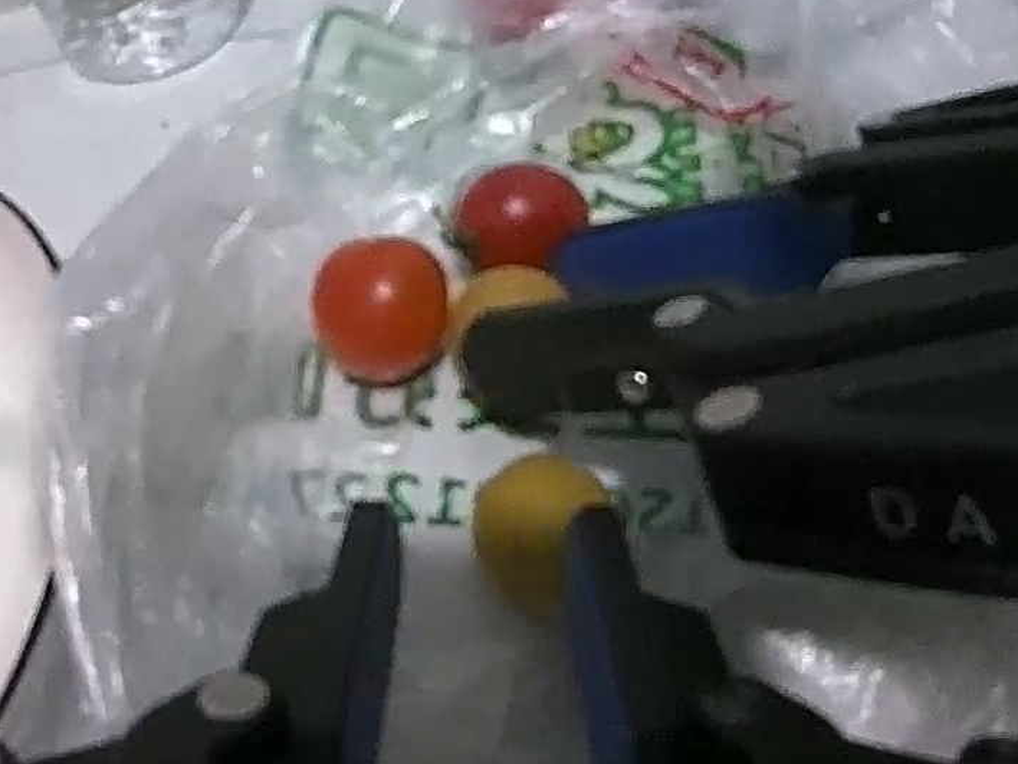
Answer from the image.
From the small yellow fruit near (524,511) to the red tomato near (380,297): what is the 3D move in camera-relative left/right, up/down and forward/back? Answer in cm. 2.5 left / 3.3 up / 3.0 forward
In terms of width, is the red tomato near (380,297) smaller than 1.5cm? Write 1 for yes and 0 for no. 0
